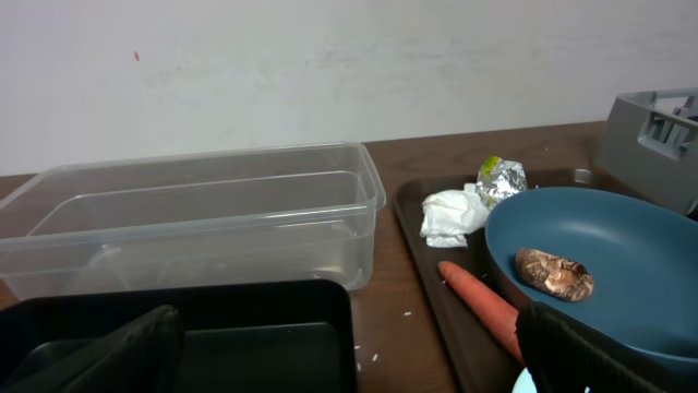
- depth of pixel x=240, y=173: 0.378 metres
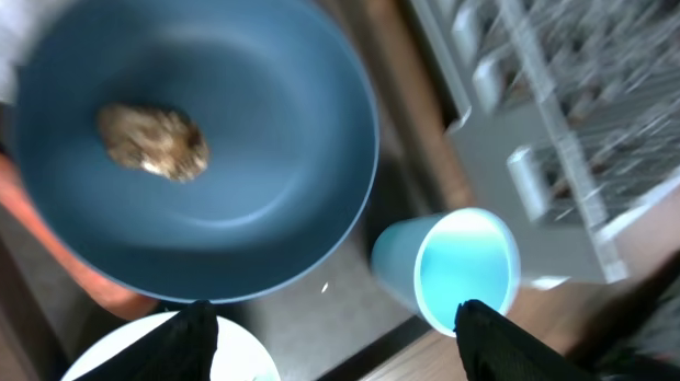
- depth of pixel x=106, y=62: 0.216 metres
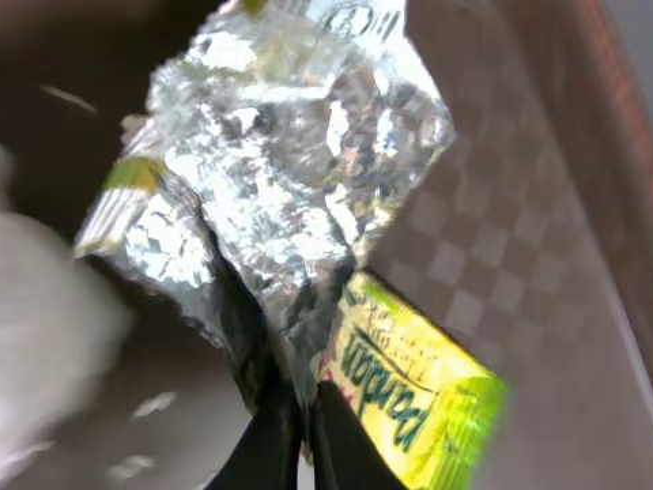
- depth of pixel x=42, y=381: 0.112 metres
